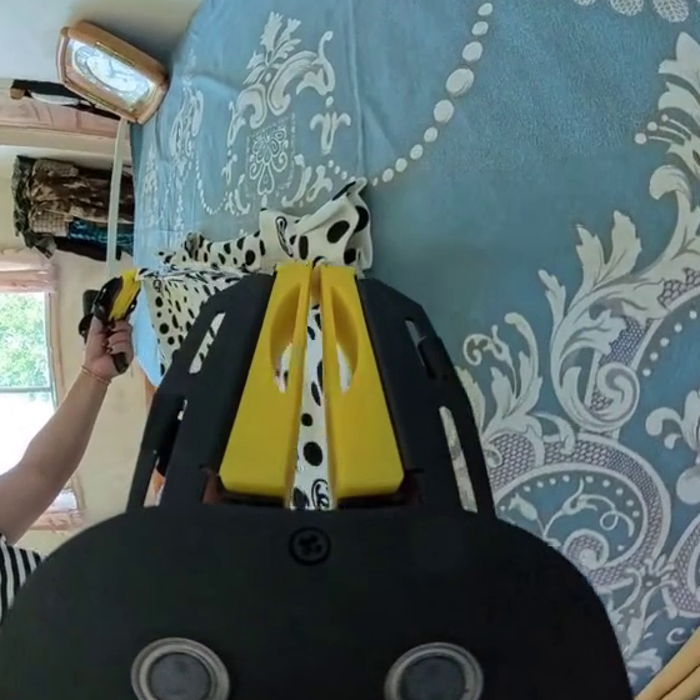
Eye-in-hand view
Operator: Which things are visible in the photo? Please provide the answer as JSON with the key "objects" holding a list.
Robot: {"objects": ["black and yellow gripper", "second handheld gripper", "spotted cloth", "blue patterned bedspread", "person's arm", "hanging clothes", "window", "curtain", "wood-framed object"]}
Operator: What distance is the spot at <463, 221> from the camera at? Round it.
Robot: 19 centimeters.
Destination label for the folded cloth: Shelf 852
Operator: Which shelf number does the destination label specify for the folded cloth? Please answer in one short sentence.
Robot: The label specifies shelf 852.
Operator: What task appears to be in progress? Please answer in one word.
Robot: Folding
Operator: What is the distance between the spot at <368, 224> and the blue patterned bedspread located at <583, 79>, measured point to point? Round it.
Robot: 16 centimeters.
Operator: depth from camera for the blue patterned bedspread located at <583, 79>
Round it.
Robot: 12 centimeters.
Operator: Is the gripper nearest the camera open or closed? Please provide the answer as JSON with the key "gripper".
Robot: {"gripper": "closed"}
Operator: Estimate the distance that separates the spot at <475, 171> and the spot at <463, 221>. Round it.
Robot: 3 centimeters.
